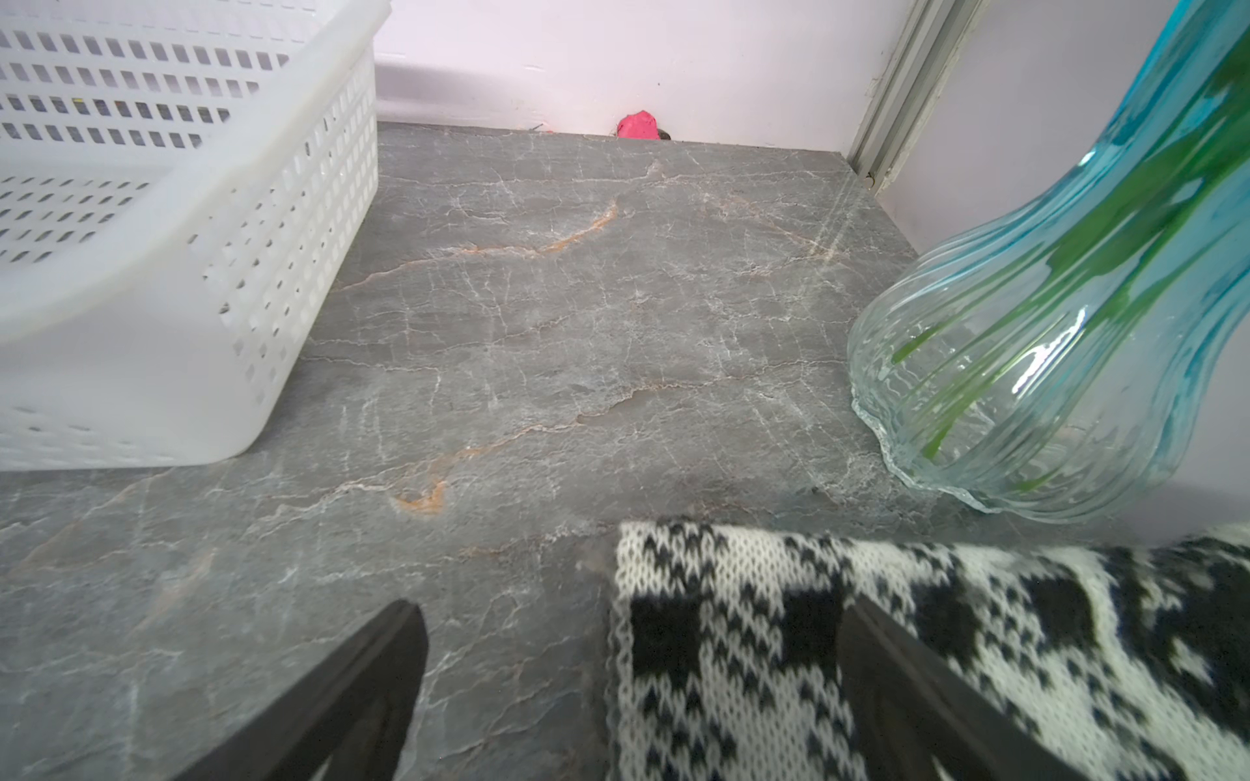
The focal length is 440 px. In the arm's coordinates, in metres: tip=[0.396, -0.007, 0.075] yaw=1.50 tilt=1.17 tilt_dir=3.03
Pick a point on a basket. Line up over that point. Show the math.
Basket: pixel (189, 128)
Spot straight below the gripper: (621, 650)
Offset right in the image ≈ -0.261 m
Offset up in the image ≈ 0.252 m
Image right, in the arm's axes = (cos(yaw), sin(yaw)) = (cos(1.50), sin(1.50)) = (0.071, 0.997)
Image up, in the arm's axes = (-sin(yaw), cos(yaw)) = (-0.997, 0.071)
Move = offset right × image right + offset up × image up = -0.261 × (0.071, 0.997) + 0.252 × (-0.997, 0.071) = (-0.270, -0.242) m
Goal = tip + move = (0.396, -0.007) + (-0.270, -0.242) = (0.126, -0.249) m
Distance to move = √((-0.270)² + (-0.242)²) = 0.363 m
Lined up to begin with (within 0.02 m)? 0.363 ≥ 0.02, so no
